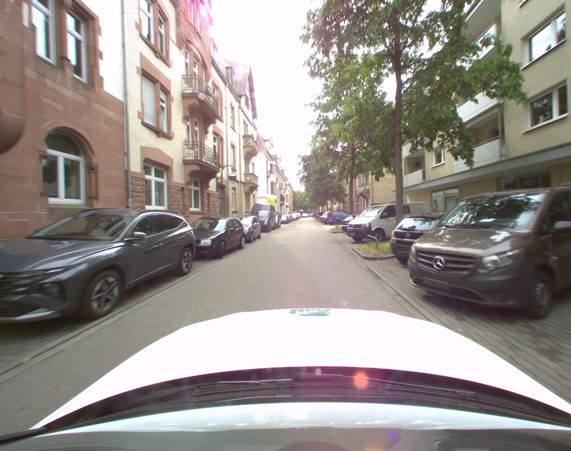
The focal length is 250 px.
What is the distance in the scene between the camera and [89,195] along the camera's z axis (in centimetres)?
832

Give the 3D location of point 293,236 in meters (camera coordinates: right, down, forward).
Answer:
(0.68, 0.73, 18.11)

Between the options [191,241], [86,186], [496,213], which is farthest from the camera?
[86,186]

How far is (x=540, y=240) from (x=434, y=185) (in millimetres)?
14304

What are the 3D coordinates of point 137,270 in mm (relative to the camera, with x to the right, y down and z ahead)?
(-2690, 800, 4963)

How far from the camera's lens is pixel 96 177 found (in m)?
8.43

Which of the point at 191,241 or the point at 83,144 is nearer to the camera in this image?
the point at 191,241

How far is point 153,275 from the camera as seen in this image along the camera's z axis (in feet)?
18.7

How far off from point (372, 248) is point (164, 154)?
33.3 ft

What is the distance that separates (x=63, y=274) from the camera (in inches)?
144

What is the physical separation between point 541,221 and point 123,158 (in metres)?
11.6

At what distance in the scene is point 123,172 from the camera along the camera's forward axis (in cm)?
955

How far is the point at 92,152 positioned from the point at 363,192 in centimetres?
3042

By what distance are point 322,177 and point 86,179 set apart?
4024 centimetres

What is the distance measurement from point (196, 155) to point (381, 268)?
42.7ft

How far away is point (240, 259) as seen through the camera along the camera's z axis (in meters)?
8.80

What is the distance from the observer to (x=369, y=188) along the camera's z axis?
33.7 meters

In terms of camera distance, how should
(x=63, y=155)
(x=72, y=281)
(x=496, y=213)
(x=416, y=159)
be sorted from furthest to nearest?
(x=416, y=159) > (x=63, y=155) > (x=496, y=213) > (x=72, y=281)

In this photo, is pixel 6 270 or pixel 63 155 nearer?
pixel 6 270

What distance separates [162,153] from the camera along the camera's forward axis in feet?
39.2

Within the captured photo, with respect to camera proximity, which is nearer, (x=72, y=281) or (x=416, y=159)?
(x=72, y=281)

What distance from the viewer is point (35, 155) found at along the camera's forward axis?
6.59 meters

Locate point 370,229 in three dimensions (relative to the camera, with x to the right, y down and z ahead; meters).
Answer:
(4.09, 0.19, 11.83)
